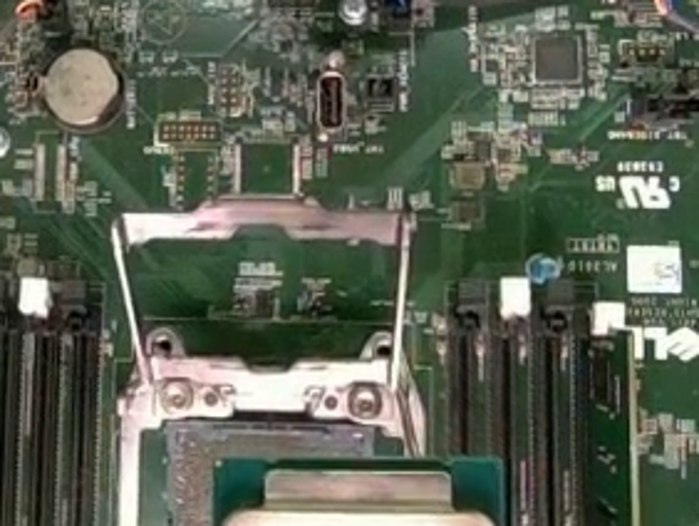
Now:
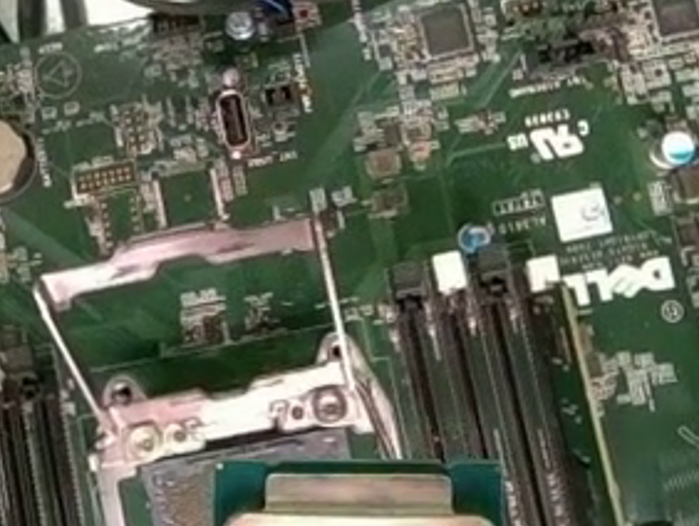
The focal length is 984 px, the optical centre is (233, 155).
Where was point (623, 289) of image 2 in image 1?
[679, 351]
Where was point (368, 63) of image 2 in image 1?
[472, 74]
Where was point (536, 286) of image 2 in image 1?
[598, 329]
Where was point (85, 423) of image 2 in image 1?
[120, 366]
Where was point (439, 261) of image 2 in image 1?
[507, 284]
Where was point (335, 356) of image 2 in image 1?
[383, 354]
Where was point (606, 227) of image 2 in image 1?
[676, 286]
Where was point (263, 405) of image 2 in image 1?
[300, 388]
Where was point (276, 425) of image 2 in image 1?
[307, 410]
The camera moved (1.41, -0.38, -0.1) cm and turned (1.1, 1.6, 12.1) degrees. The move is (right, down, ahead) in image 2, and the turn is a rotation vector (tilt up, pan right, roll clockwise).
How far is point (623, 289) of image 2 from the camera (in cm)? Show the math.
Match in image 1: (679, 351)
Lens distortion: small
Without the rotation = (679, 351) rotated by (-1.1, -1.6, -12.1) degrees = (680, 274)
Disparity in x = 680 - 623 = 57 px
Pixels from centre = 680 - 233 = 447 px
Depth = (focal length * move right - pixels from centre * move ahead) / disparity = (984 * 1.41 - 447 * (-0.1)) / 57 = (1387.44 - (-44.7)) / 57 = 1432.14 / 57 = 25.1 cm
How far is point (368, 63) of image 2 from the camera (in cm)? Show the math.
Match in image 1: (472, 74)
Lens distortion: small
Without the rotation = (472, 74) rotated by (-1.1, -1.6, -12.1) degrees = (423, 48)
Disparity in x = 423 - 368 = 55 px
Pixels from centre = 423 - 233 = 190 px
Depth = (focal length * move right - pixels from centre * move ahead) / disparity = (984 * 1.41 - 190 * (-0.1)) / 55 = (1387.44 - (-19)) / 55 = 1406.44 / 55 = 25.6 cm
